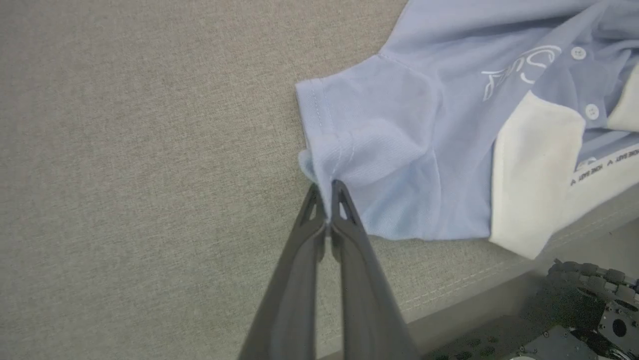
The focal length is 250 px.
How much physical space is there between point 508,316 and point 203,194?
548 mm

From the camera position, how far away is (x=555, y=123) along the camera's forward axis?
16.1cm

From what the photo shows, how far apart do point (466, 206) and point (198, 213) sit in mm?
178

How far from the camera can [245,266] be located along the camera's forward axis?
0.157 m

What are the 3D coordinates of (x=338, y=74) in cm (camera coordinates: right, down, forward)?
(1.5, -6.9, 17.4)

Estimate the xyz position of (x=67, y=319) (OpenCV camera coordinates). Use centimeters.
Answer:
(-16.2, 9.7, 14.6)

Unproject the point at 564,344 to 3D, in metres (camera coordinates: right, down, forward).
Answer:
(0.364, 0.256, 0.328)

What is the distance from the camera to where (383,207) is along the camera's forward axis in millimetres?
153

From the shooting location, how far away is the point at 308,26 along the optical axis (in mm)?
184

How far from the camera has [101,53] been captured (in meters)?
0.178

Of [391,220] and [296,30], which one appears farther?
[296,30]

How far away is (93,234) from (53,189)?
0.045 m

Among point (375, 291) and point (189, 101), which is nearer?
point (375, 291)

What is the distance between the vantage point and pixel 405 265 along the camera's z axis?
167 millimetres

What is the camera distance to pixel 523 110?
0.168 metres

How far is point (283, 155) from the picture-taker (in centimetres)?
16.5

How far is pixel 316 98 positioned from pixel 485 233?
149 millimetres

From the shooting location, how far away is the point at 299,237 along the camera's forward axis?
7.7 cm

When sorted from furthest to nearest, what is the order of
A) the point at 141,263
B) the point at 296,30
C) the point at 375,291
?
the point at 296,30 > the point at 141,263 > the point at 375,291

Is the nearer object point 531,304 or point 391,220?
point 391,220

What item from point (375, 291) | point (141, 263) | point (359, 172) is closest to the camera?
point (375, 291)

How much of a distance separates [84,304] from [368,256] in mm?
193

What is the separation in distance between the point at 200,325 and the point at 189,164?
10.5cm
